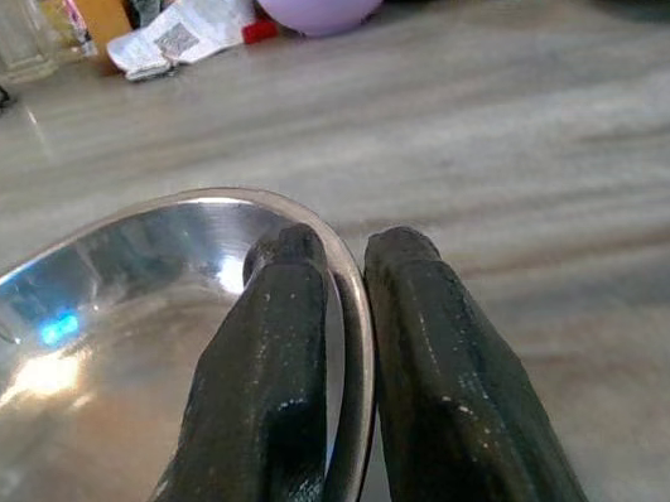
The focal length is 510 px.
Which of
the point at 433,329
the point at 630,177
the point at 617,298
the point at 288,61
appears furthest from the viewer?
the point at 288,61

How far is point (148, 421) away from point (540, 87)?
232 mm

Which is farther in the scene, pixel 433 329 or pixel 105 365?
pixel 105 365

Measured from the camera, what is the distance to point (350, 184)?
0.709 feet

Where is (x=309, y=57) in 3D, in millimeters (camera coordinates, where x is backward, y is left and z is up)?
(-392, 20, 151)

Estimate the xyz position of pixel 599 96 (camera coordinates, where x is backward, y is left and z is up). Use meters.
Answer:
(-0.233, -0.121, 0.070)

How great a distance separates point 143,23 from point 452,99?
36.5 cm

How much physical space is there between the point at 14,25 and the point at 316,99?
17.01 inches

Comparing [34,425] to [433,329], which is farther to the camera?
[34,425]

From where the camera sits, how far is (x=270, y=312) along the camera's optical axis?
0.069 meters

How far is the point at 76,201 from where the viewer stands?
0.888 ft

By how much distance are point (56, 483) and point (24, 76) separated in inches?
21.93

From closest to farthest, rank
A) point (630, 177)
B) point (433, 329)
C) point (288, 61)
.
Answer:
point (433, 329)
point (630, 177)
point (288, 61)

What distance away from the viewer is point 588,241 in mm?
155

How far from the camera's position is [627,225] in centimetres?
15.8

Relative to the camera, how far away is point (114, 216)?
16.9 cm

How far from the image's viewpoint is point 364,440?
0.070m

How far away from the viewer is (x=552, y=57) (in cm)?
28.8

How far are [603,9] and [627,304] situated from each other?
0.285 metres

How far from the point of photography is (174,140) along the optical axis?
0.315 m

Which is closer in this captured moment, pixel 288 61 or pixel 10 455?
pixel 10 455

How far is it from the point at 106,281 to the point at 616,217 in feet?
0.550

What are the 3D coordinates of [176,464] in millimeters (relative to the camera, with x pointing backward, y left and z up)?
(-58, 18, -24)
